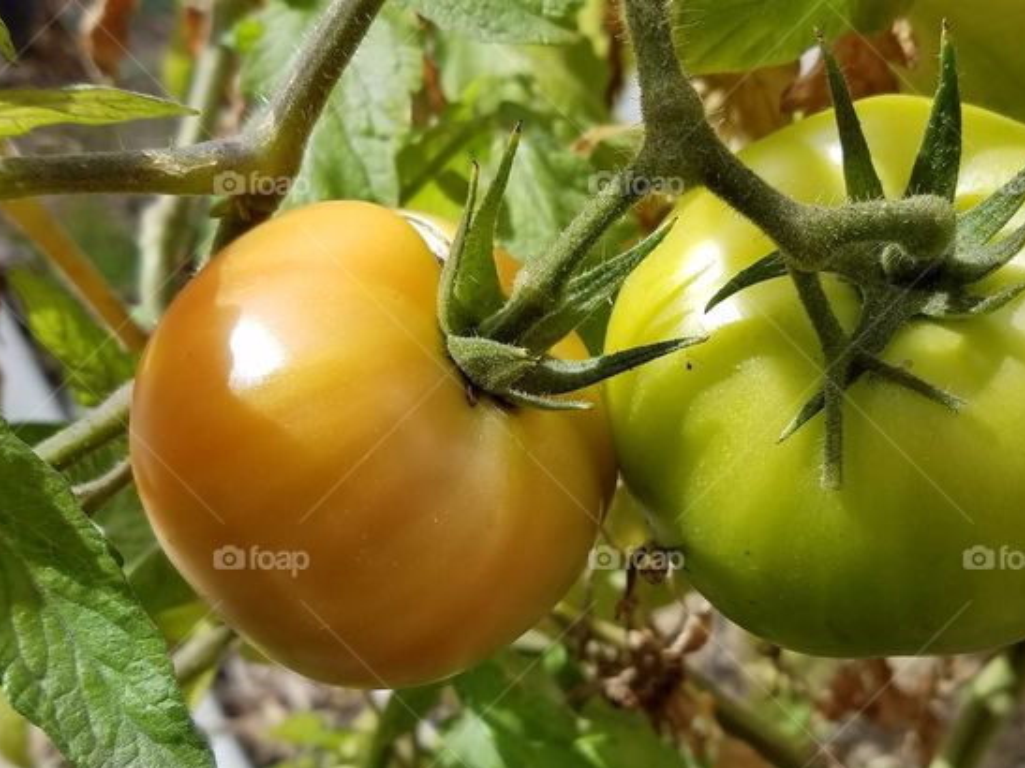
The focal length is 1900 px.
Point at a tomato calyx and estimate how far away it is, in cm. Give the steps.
Position in the image: (902, 255)
Edge pixels: (823, 480), (954, 49)
Size in pixels = √((954 − 823)² + (480 − 49)²) = 450 px
Actual size ≈ 5.7 cm
Distance from the camera = focal length × actual size / size in pixels = 1900 × 5.7 / 450 = 24.1 cm
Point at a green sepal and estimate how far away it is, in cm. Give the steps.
Position in the image: (546, 369)
Edge pixels: (463, 373), (703, 339)
Size in pixels = √((703 − 463)² + (373 − 339)²) = 242 px
Actual size ≈ 3.1 cm
Distance from the camera = focal length × actual size / size in pixels = 1900 × 3.1 / 242 = 24.3 cm
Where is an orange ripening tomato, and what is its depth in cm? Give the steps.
Position in the image: (356, 457)
Edge pixels: (199, 274), (510, 641)
Size in pixels = √((510 − 199)² + (641 − 274)²) = 481 px
Actual size ≈ 6.3 cm
Distance from the camera = focal length × actual size / size in pixels = 1900 × 6.3 / 481 = 24.9 cm
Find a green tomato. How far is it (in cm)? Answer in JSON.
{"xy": [909, 456], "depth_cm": 24.0}
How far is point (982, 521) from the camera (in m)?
0.240
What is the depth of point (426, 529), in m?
0.246
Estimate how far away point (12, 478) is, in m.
0.239
